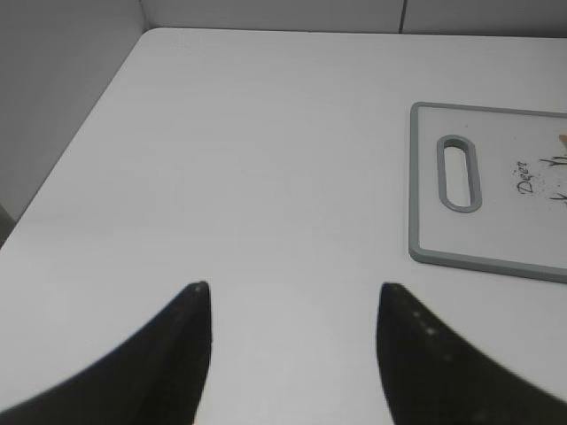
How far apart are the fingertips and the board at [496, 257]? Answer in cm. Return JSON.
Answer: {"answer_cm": 32.2}
